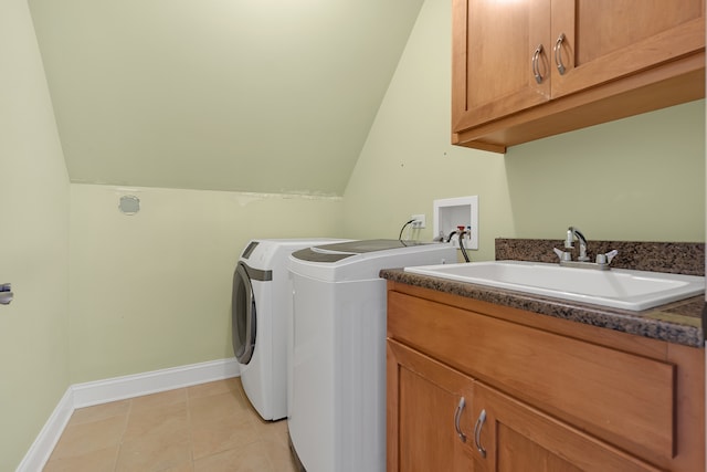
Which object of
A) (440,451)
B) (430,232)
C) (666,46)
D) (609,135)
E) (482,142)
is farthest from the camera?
(430,232)

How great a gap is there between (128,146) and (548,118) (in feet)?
7.28

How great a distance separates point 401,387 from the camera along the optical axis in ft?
3.66

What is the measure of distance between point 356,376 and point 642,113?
4.17ft

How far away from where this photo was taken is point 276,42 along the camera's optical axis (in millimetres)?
1905

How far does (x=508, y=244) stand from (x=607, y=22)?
2.65 feet

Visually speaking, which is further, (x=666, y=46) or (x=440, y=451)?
(x=440, y=451)

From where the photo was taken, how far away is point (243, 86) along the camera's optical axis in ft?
6.61

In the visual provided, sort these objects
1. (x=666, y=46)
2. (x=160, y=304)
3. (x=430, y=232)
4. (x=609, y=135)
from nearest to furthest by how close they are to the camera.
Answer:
(x=666, y=46)
(x=609, y=135)
(x=430, y=232)
(x=160, y=304)

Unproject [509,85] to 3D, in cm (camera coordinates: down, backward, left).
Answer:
(-50, -111, -52)

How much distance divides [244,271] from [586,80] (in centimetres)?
183

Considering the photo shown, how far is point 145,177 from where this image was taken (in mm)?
2205

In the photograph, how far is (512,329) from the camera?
0.75 metres

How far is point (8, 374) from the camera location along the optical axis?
1265 mm

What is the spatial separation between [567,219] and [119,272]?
2.50 meters

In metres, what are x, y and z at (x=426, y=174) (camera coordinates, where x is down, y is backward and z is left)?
(-0.36, -1.95, -0.42)

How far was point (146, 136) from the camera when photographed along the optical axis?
6.68ft

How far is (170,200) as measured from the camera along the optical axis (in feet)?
7.57

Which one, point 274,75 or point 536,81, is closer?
point 536,81

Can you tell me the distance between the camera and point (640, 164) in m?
1.09

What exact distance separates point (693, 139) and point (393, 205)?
1463mm

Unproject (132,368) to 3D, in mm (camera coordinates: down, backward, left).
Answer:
(870, -2217, 1454)

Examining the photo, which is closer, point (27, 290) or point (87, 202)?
point (27, 290)
